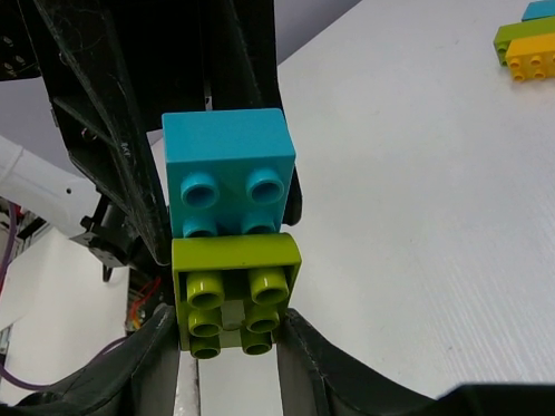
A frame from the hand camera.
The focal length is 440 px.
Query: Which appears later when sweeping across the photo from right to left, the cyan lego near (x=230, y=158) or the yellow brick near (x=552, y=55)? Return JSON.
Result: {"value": "the cyan lego"}
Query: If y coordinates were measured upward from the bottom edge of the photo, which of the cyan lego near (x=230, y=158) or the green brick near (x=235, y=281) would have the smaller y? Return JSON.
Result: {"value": "the green brick"}
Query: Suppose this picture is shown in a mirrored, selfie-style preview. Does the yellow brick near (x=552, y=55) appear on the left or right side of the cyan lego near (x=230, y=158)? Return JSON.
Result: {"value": "left"}
